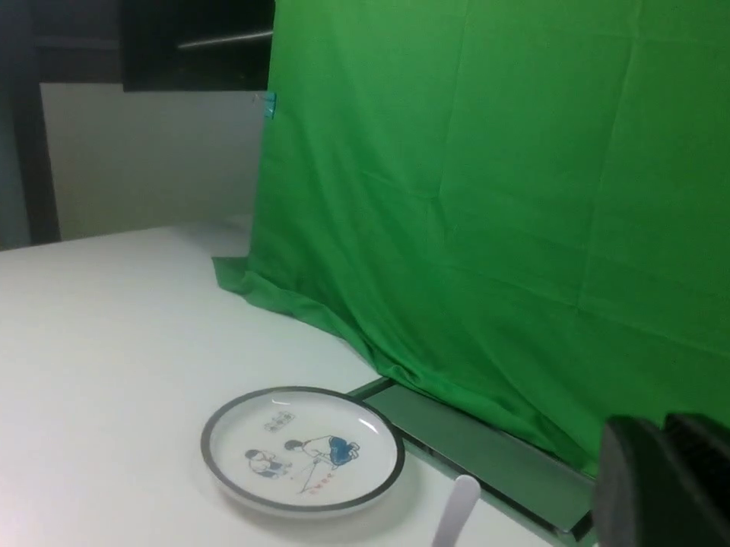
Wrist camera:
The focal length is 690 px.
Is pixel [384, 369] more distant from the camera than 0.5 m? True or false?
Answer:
true
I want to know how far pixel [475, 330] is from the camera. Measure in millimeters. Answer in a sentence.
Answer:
Pixel [475, 330] lies at roughly 762 mm from the camera.
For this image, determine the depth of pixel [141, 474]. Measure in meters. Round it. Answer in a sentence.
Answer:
Pixel [141, 474] appears at a camera distance of 0.61 m.
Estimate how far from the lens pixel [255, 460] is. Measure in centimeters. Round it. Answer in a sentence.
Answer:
The distance from the camera to pixel [255, 460] is 64 cm.
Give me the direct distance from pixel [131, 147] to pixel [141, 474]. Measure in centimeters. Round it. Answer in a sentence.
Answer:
The distance from pixel [131, 147] to pixel [141, 474] is 131 cm.
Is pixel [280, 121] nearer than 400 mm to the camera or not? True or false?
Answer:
false
